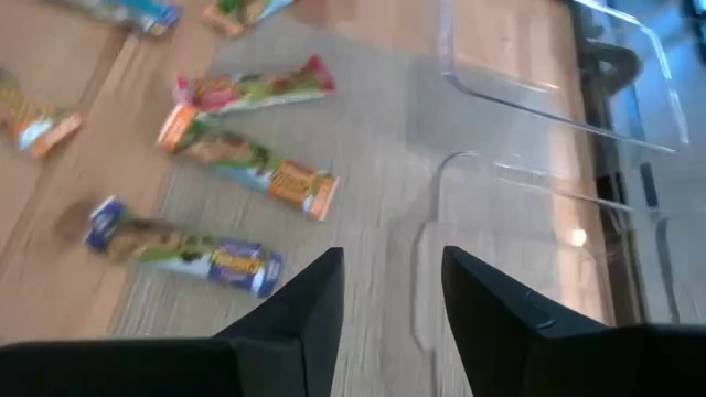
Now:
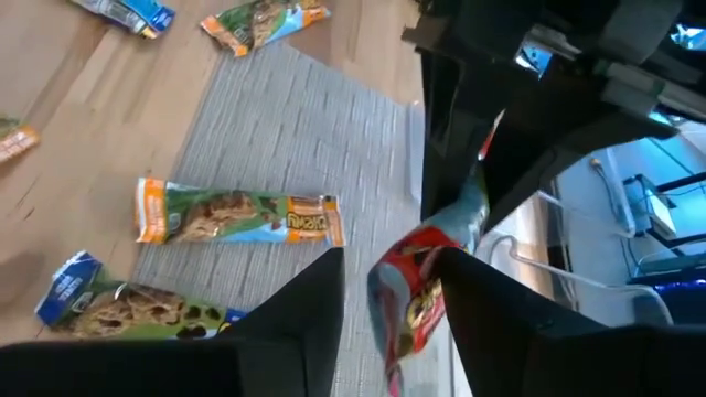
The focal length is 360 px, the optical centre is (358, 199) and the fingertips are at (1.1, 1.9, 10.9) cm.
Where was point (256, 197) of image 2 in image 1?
[255, 146]
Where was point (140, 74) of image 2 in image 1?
[155, 62]
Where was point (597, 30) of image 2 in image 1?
out of view
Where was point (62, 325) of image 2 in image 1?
[102, 249]
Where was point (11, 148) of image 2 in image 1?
[65, 128]
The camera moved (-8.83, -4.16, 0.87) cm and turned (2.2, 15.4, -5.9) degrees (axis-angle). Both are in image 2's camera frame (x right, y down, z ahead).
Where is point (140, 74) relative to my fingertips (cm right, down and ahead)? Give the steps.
Match in image 1: (155, 62)
Lens distortion: small
With the camera's turn undone = (155, 62) rotated by (-2.2, -15.4, 5.9) degrees = (25, 20)
Shift in x = 25 − 140 = -115 px
Pixels from centre = 25 − 358 = -333 px
Depth = (focal length × move right − pixels from centre × move ahead) / shift = (360 × (-8.83) − (-333) × 0.87) / (-115) = (-3178.8 − (-289.71)) / (-115) = -2889.09 / (-115) = 25.1 cm
Right of the camera ≈ -15.4 cm
Down from the camera ≈ -8.8 cm
Offset = (right, down, depth) − fingertips = (-15.4, -8.8, 25.1) − (1.1, 1.9, 10.9) = (-16.5, -10.7, 14.2) cm
Between the fingers? no
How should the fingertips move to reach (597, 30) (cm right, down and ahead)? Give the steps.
Match in image 1: out of view, so can't triangulate
Estimated depth ≈ 10.6 cm
Right of the camera = (x − centre x) × depth / focal length = (597 − 358) × 10.6 / 360 = 7.0 cm
Down from the camera = (y − centre y) × depth / focal length = (30 − 199) × 10.6 / 360 = -5.0 cm
Offset = (right, down, depth) − fingertips = (7.0, -5.0, 10.6) − (1.1, 1.9, 10.9) = (5.9, -6.9, -0.3) cm
Between the fingers? no
